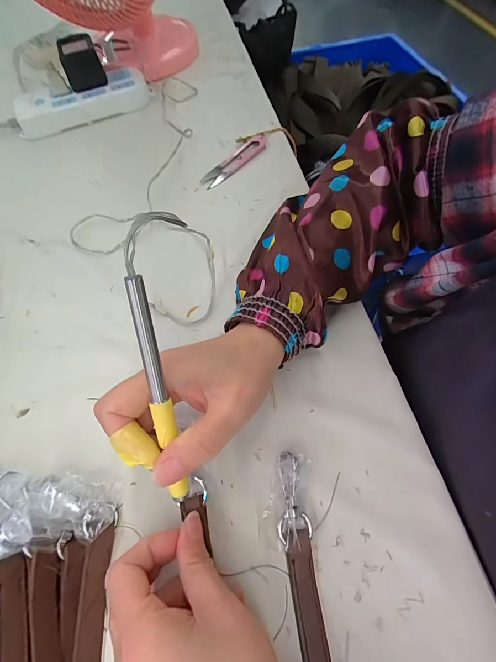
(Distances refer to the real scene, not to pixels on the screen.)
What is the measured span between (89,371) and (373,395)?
0.776ft

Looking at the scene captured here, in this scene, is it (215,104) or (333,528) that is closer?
(333,528)

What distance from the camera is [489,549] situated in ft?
0.64

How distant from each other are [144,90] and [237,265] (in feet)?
1.17

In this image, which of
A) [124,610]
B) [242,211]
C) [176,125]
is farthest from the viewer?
[176,125]

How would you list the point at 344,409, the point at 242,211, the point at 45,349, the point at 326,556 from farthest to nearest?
the point at 242,211
the point at 45,349
the point at 344,409
the point at 326,556

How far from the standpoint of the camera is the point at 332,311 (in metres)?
0.28

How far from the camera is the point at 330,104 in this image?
0.72 m

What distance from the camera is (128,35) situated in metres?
0.50

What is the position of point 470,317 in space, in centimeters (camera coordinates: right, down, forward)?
(15.7, -1.0, 22.7)

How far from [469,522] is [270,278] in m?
0.20

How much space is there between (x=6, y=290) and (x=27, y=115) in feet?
0.93

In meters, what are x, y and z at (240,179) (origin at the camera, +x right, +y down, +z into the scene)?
(-0.009, -0.182, 0.374)

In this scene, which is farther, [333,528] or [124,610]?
[333,528]

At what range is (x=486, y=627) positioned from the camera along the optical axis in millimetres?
188

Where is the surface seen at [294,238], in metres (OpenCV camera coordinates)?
(0.035, -0.070, 0.239)

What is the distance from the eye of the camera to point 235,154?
0.39 meters

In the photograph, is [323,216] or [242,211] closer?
[323,216]

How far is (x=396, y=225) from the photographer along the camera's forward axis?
25.5 cm

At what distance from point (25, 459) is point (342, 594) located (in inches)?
9.50

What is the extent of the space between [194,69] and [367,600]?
65.8 cm

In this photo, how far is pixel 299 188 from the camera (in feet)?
1.22

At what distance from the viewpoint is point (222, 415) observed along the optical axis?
0.561 feet
